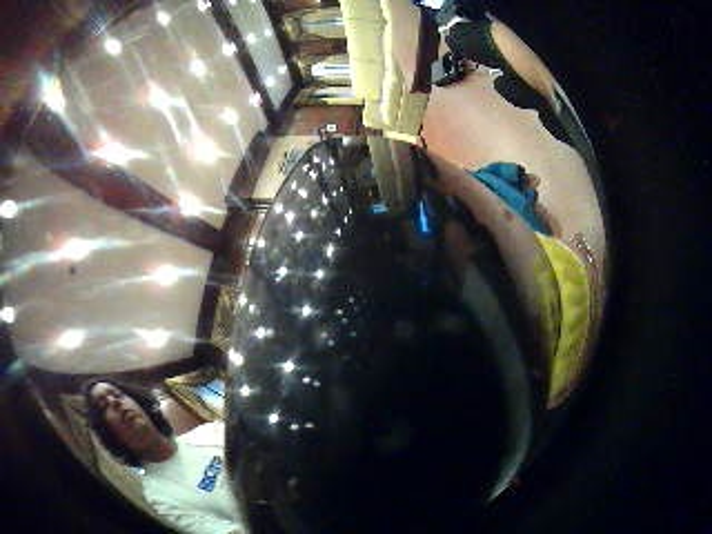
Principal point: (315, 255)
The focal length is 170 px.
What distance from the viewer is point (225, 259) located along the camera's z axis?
4.004 metres

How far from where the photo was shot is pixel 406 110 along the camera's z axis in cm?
110.6

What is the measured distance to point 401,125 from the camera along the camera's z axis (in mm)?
1270

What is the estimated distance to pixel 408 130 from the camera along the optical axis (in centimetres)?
129.1
